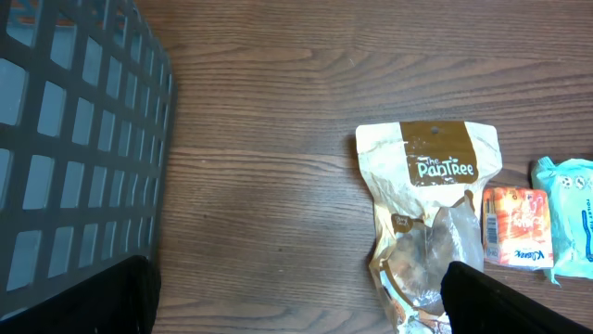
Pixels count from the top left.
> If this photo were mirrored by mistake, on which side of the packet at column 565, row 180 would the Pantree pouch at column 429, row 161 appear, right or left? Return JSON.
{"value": "right"}
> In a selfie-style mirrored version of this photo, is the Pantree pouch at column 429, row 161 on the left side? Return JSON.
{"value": "yes"}
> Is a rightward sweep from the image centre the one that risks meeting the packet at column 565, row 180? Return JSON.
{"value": "yes"}
